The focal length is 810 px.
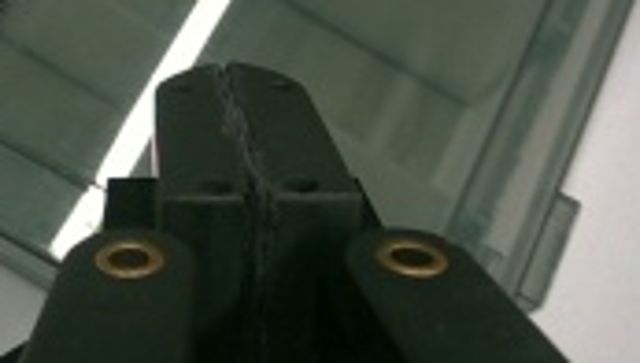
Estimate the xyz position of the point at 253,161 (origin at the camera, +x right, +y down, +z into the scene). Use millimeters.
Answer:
(-8, -2, 91)

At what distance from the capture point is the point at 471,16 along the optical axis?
0.187 metres

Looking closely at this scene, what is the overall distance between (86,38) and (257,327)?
8.3 centimetres

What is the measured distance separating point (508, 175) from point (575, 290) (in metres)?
0.053

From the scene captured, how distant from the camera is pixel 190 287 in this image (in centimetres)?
7.3

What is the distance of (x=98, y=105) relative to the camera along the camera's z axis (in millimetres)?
144

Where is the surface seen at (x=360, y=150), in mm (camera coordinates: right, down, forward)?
(9, -8, 196)

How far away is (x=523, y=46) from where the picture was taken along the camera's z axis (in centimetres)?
18.9

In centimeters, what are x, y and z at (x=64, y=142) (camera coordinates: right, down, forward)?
(-4.5, -0.7, 13.8)

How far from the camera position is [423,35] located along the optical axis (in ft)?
0.647

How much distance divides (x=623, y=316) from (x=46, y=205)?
0.144 m

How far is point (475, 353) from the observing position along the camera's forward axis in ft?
0.226

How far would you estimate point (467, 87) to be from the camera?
20.7 cm

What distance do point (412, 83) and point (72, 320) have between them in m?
0.155

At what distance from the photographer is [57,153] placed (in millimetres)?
137

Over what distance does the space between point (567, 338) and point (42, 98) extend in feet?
0.444

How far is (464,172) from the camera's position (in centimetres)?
20.6

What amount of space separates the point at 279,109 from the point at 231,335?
0.030 meters
